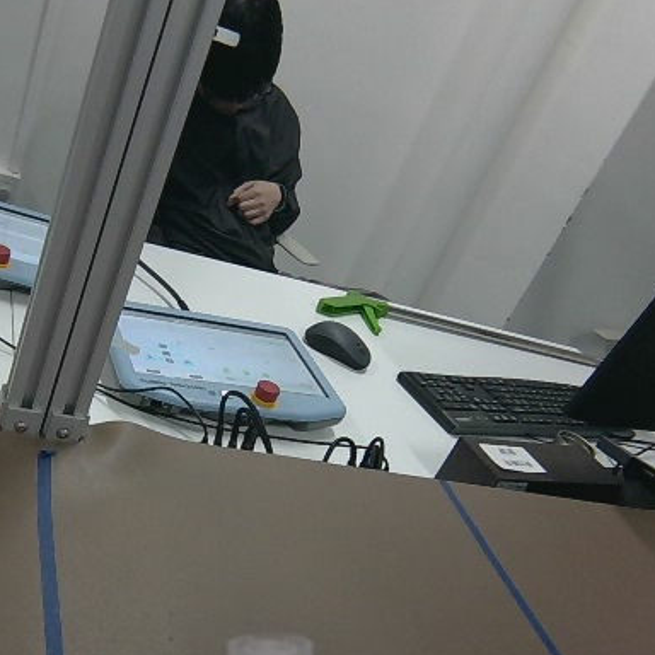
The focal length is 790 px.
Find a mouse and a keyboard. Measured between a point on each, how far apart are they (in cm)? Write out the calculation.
Mouse: at (335, 340), depth ~ 119.3 cm
Keyboard: at (471, 405), depth ~ 119.2 cm
Offset across the image ~ 22.7 cm
Depth offset = 119.3 - 119.2 = 0.1 cm
Total distance = sqrt(offset across the image**2 + depth offset**2) = sqrt(22.7**2 + 0.1**2) = 22.7 cm
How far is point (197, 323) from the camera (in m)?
1.067
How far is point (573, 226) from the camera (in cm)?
218.8
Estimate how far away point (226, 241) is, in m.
1.776
